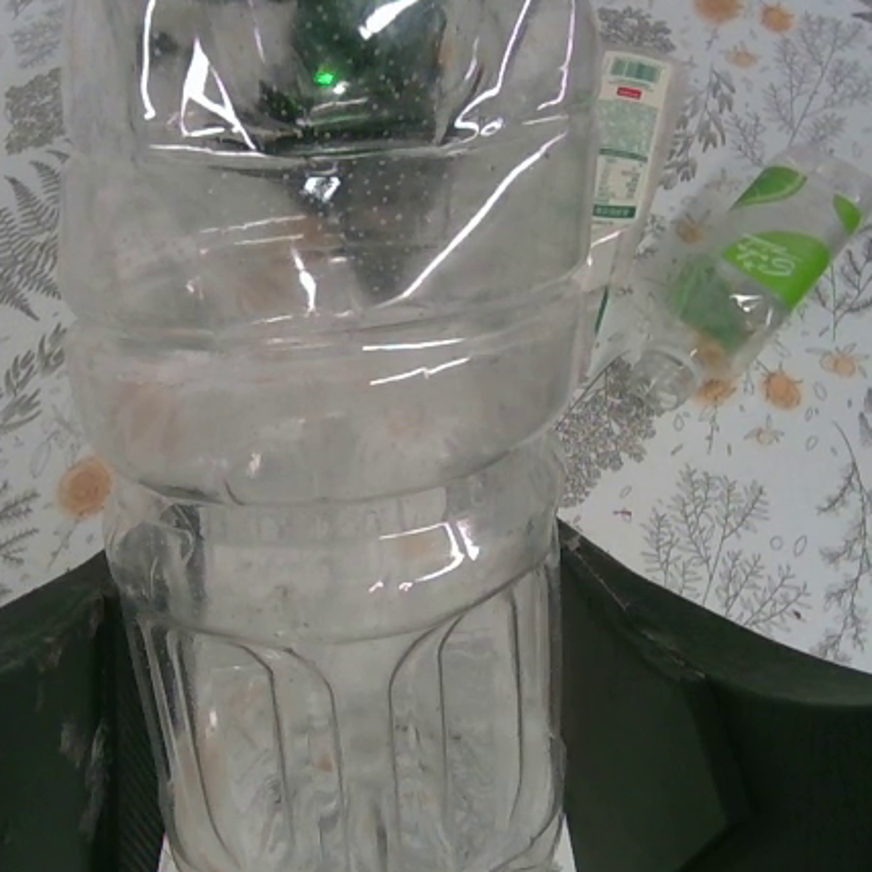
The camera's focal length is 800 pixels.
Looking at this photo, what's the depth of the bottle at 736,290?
I'd estimate 37.9 cm.
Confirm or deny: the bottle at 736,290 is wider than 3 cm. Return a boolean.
true
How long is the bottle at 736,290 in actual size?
Estimated 15.5 cm.
